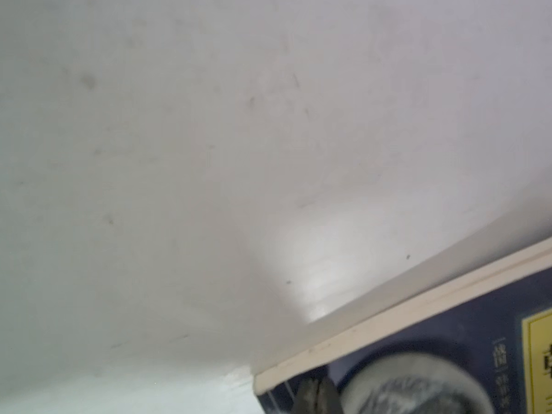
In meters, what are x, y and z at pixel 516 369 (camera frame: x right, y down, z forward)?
(0.077, 0.049, 0.087)

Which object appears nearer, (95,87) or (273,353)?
(95,87)

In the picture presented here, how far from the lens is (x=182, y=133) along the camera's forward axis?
0.064m

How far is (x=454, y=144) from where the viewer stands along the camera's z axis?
70 millimetres

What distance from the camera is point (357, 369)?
0.273 feet

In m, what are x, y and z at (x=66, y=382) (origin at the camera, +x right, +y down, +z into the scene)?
(-0.048, 0.038, 0.078)

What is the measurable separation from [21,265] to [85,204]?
0.057 feet

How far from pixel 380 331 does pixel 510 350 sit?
0.147 ft

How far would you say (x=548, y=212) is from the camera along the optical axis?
79mm

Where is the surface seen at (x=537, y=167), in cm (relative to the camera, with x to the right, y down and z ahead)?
(7.0, -1.0, 7.4)

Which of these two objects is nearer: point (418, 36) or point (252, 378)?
point (418, 36)

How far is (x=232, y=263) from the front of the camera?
73 mm

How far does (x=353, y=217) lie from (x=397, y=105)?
0.085 feet

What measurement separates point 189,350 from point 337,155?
0.186 ft

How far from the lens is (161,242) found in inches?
2.76

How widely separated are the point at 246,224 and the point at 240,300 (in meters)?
0.018

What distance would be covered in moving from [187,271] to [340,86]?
50 millimetres

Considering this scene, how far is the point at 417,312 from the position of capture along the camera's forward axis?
8.0cm

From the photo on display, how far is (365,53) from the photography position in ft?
0.206

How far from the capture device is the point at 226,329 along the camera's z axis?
0.078 metres
